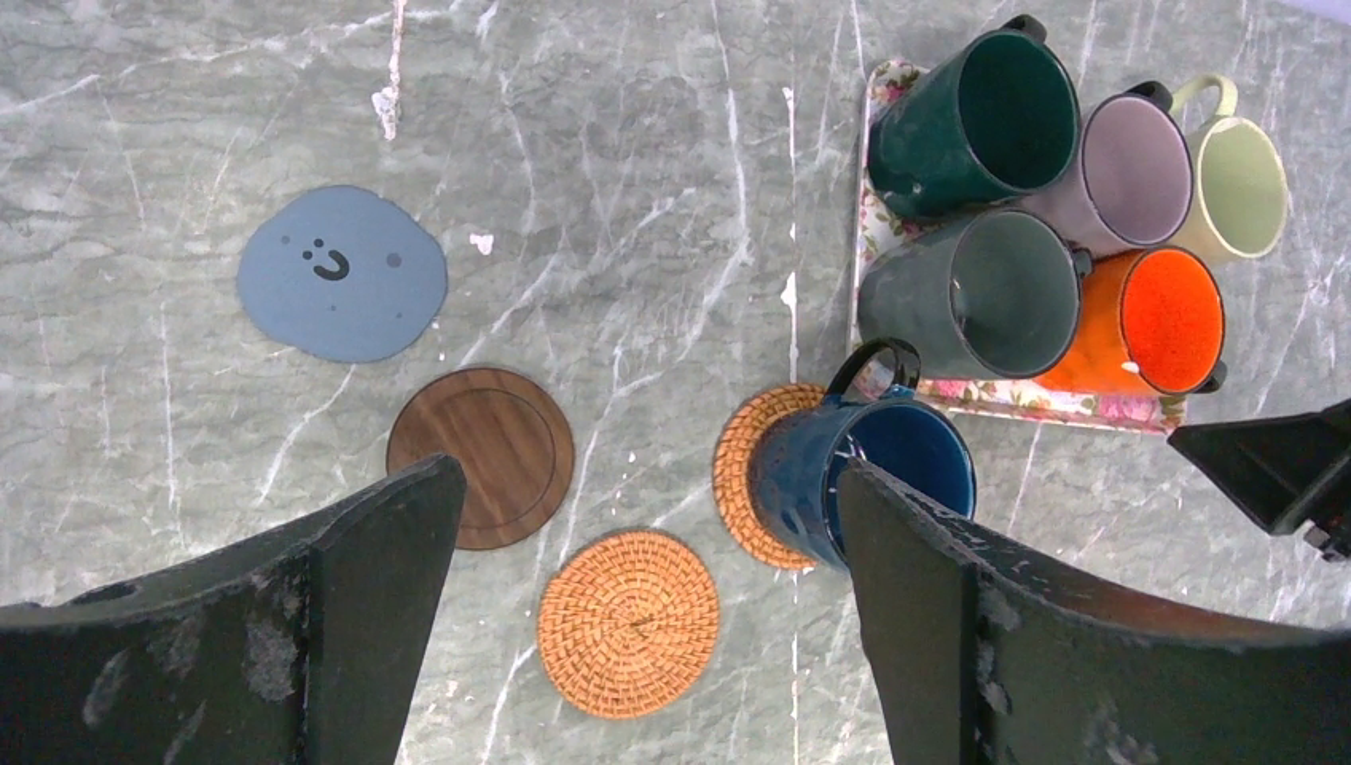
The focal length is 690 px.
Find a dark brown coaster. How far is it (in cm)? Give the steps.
Location: (480, 418)
Opposite edges: (426, 387), (547, 520)
Apparent size = √((547 - 426)² + (520 - 387)²) = 180 px
Physical size ≈ 8.9 cm
Depth = focal length × physical size / apparent size = 690 × 8.9 / 180 = 34.1 cm
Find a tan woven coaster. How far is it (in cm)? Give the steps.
Location: (631, 598)
Opposite edges: (560, 693), (697, 556)
Apparent size = √((697 - 560)² + (693 - 556)²) = 194 px
Physical size ≈ 9.9 cm
Depth = focal length × physical size / apparent size = 690 × 9.9 / 194 = 35.2 cm
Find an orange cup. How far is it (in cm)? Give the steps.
Location: (1146, 346)
Opposite edges: (1130, 252), (1130, 394)
Apparent size = 394 - 252 = 142 px
Physical size ≈ 8.1 cm
Depth = focal length × physical size / apparent size = 690 × 8.1 / 142 = 39.4 cm
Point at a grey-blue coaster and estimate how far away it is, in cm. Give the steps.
Location: (340, 282)
Opposite edges: (270, 219), (415, 339)
Apparent size = √((415 - 270)² + (339 - 219)²) = 188 px
Physical size ≈ 8.4 cm
Depth = focal length × physical size / apparent size = 690 × 8.4 / 188 = 30.8 cm
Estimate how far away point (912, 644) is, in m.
0.103
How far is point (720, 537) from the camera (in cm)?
39.0
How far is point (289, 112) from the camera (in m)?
0.322
